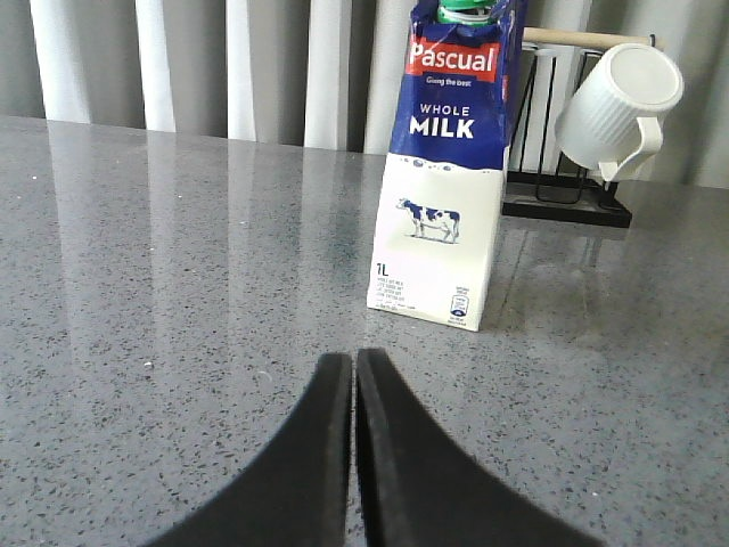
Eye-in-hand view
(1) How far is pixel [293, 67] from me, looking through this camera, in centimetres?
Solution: The camera is 76.8 centimetres from pixel [293, 67].
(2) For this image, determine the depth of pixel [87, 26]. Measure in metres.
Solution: Roughly 0.751 metres.
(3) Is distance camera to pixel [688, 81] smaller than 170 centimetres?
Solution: Yep.
